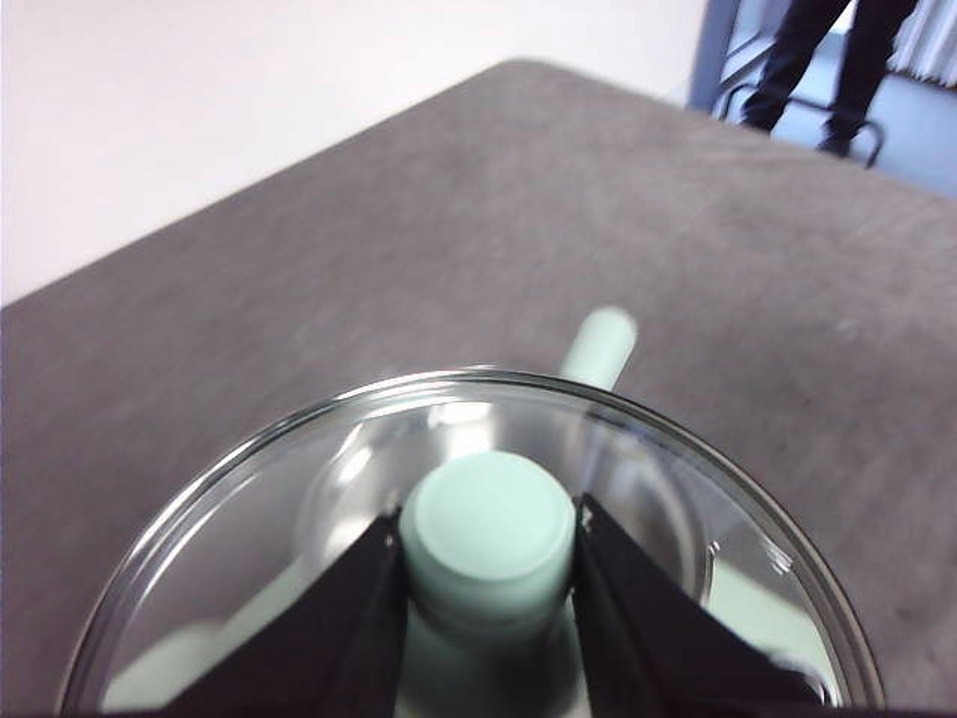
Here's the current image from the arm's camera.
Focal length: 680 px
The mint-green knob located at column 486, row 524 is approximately 2.7 cm in width.
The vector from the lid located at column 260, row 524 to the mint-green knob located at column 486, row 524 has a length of 8.6 cm.
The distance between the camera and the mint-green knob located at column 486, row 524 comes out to 10.6 cm.
